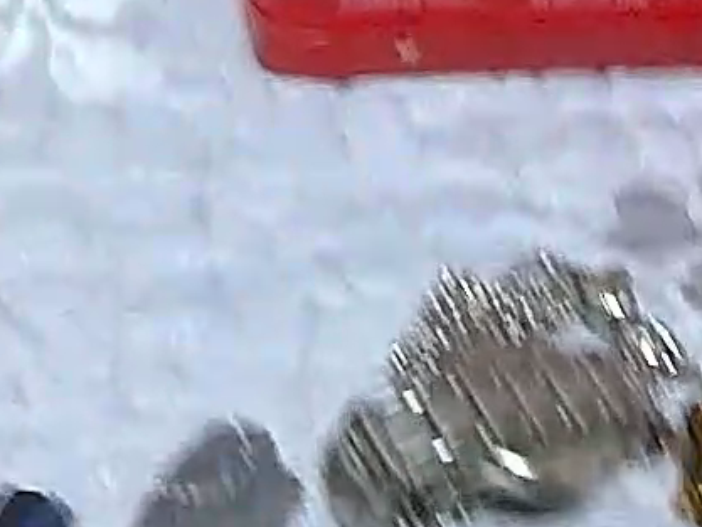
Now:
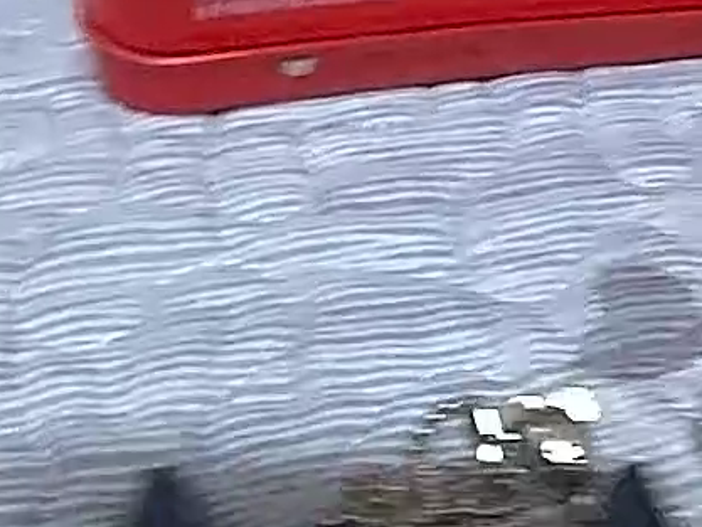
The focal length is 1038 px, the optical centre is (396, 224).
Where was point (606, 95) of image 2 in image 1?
[625, 84]
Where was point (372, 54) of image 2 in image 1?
[459, 41]
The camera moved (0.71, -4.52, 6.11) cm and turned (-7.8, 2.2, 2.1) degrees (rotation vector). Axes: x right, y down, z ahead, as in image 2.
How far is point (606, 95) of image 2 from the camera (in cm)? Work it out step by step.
Same point in image 1: (625, 84)
Lens distortion: small
Without the rotation = (625, 84) rotated by (7.8, -2.2, -2.1) degrees = (581, -70)
Parallax in y = -70 - 95 = -165 px
Pixels from centre = -70 - 224 = -294 px
Depth = (focal length · move down - pixels from centre · move ahead) / parallax = (1038 · (-4.52) - (-294) · 6.11) / (-165) = (-4691.76 - (-1796.34)) / (-165) = -2895.42 / (-165) = 17.5 cm
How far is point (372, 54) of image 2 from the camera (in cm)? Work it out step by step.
Same point in image 1: (459, 41)
Lens distortion: small
Without the rotation = (459, 41) rotated by (7.8, -2.2, -2.1) degrees = (411, -110)
Parallax in y = -110 - 54 = -164 px
Pixels from centre = -110 - 224 = -334 px
Depth = (focal length · move down - pixels from centre · move ahead) / parallax = (1038 · (-4.52) - (-334) · 6.11) / (-164) = (-4691.76 - (-2040.74)) / (-164) = -2651.02 / (-164) = 16.2 cm
